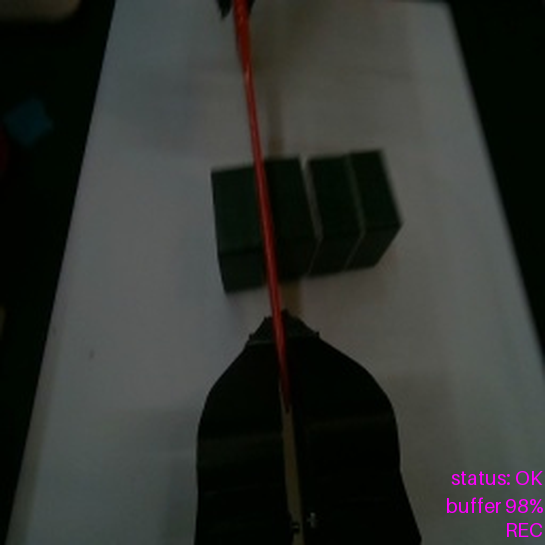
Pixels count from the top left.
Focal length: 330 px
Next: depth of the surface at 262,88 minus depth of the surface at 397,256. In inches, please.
Taking the surface at 397,256 as the reference, the surface at 262,88 is farther away by 1.1 inches.
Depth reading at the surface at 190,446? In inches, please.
The distance from the camera to the surface at 190,446 is 5.4 inches.
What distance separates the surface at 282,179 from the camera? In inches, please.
The surface at 282,179 sits 5.6 inches from the camera.
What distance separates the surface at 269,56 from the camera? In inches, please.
The surface at 269,56 appears at a camera distance of 8.0 inches.
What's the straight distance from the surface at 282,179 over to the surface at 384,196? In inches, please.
distance from the surface at 282,179 to the surface at 384,196 is roughly 1.8 inches
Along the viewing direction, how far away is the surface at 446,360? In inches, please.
The depth of the surface at 446,360 is 6.1 inches.
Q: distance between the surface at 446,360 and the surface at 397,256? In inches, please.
In the real scene, the surface at 446,360 and the surface at 397,256 are separated by 1.8 inches, point to point.
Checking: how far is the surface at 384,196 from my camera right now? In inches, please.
Seen from the camera, the surface at 384,196 lies at a depth of 5.6 inches.
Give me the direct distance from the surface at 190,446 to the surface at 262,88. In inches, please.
Straight-line distance, the surface at 190,446 to the surface at 262,88: 6.1 inches.
